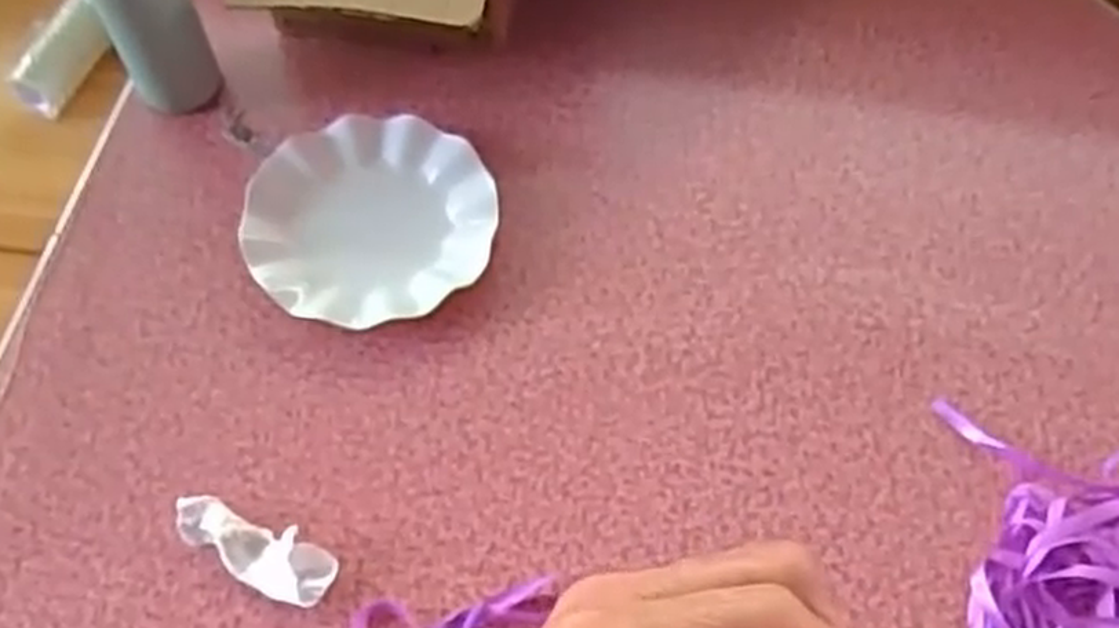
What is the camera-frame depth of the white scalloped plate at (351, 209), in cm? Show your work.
Opposite edges: (238, 224), (498, 224)
Physical size parallel to the image plane ≈ 19.5 cm
Size in pixels = 498 − 238 = 260 px
Focal length ≈ 1070 px
Depth = focal length × physical size ÷ size in pixels = 1070 × 19.5 ÷ 260 = 80.2 cm
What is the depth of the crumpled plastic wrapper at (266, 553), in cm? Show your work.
Opposite edges: (177, 499), (330, 587)
Physical size parallel to the image plane ≈ 11.2 cm
Size in pixels = √((330 − 177)² + (587 − 499)²) = 177 px
Depth = focal length × physical size ÷ size in pixels = 1070 × 11.2 ÷ 177 = 67.7 cm
